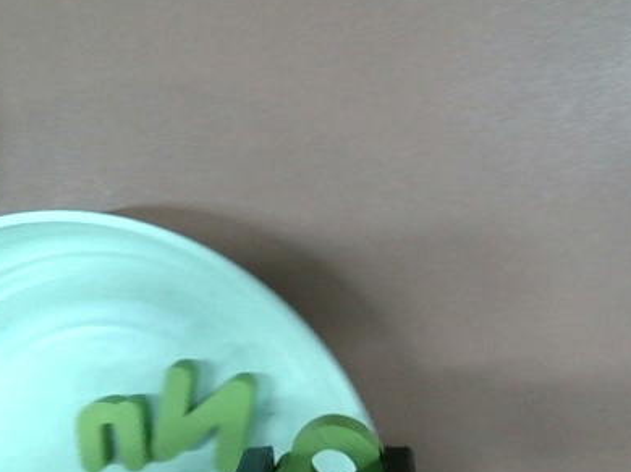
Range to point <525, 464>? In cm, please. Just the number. 20
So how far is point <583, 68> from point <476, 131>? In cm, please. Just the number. 4
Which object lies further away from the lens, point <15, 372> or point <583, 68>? point <15, 372>
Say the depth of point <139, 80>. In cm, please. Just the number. 21
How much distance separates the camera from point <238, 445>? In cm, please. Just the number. 20
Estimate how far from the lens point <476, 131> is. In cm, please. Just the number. 19
